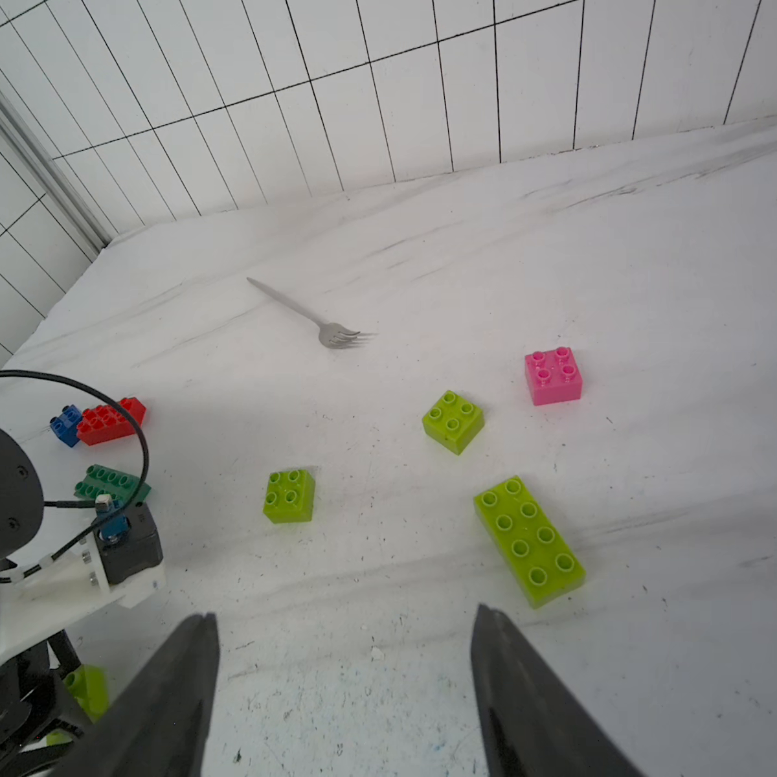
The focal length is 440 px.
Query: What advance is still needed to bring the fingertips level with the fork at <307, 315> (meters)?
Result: around 0.393 m
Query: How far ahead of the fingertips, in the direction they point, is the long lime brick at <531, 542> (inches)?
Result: around 5.0 in
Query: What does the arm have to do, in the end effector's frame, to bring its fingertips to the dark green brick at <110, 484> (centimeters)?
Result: left: 21.0 cm / down: 15.8 cm / forward: 25.0 cm
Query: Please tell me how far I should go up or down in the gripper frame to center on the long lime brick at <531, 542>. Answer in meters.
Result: down: 0.099 m
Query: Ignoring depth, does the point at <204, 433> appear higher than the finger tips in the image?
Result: yes
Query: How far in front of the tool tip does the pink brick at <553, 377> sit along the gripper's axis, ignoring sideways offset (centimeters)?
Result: around 22.0 cm
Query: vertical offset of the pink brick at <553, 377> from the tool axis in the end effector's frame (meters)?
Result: down: 0.044 m
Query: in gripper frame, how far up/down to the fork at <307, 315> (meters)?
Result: down: 0.057 m
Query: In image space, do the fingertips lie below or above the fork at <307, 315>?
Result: below
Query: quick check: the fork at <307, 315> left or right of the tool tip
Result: left
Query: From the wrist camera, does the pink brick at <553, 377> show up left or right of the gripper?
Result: right
